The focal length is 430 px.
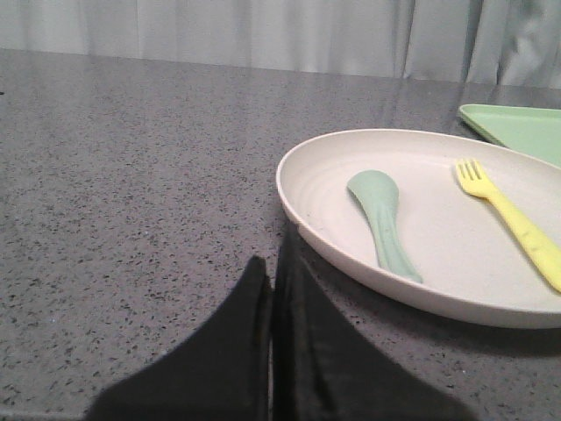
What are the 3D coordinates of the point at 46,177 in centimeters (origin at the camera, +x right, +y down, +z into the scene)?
(-17.3, -1.0, 32.0)

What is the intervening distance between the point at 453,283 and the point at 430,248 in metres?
0.03

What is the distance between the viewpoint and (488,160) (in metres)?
0.37

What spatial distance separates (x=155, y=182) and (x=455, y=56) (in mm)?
597

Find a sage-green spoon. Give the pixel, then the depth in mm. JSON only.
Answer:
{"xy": [381, 219], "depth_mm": 277}

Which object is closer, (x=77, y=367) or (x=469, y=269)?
(x=77, y=367)

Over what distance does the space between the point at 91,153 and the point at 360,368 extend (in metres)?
0.35

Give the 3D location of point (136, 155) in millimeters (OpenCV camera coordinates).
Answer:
(-123, -30, 367)

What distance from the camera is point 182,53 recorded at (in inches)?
27.97

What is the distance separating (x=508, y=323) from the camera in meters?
0.19

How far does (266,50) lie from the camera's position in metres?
0.72

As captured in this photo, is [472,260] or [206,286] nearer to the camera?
[206,286]

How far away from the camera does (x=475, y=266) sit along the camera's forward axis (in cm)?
25.5

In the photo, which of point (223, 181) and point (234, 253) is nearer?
point (234, 253)

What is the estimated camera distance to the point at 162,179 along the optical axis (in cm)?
33.0

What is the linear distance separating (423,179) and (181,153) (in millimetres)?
209

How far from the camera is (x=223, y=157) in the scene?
0.38 m

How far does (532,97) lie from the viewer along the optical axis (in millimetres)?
671
